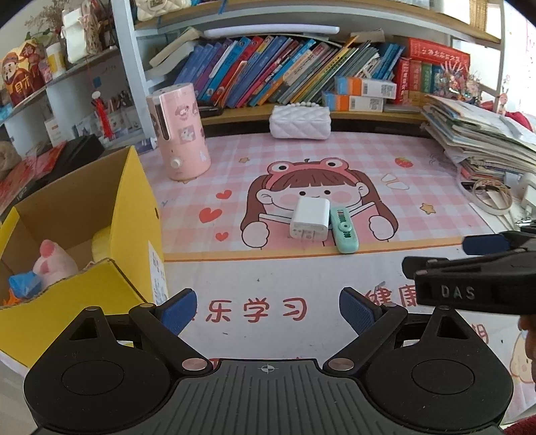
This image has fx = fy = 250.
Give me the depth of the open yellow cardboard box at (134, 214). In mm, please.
217
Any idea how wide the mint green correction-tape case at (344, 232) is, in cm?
3
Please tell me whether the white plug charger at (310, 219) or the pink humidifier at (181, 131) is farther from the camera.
pink humidifier
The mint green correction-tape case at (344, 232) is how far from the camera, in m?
0.28
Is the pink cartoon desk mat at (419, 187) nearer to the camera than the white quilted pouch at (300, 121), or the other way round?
pink cartoon desk mat
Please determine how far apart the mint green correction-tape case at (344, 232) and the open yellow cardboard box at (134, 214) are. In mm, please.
224
